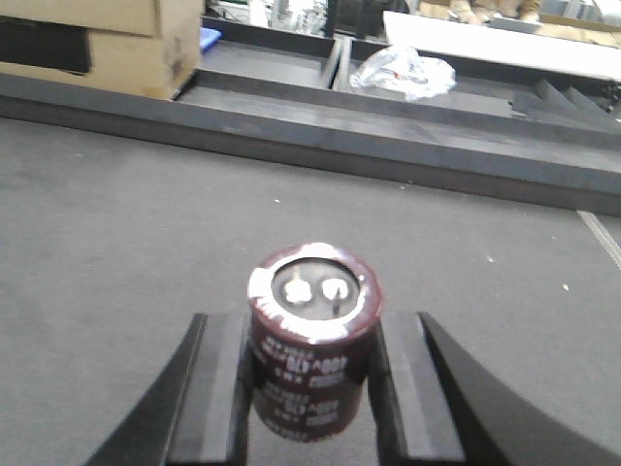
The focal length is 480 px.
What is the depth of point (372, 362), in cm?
10.8
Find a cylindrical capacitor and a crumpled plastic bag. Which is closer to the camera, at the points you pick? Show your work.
Cylindrical capacitor: at (312, 321), depth ≈ 10.8 cm
Crumpled plastic bag: at (403, 71), depth ≈ 138.1 cm
Compare the depths: 10.8 < 138.1
Closer to the camera: cylindrical capacitor
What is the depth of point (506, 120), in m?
1.026
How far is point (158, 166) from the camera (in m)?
0.747
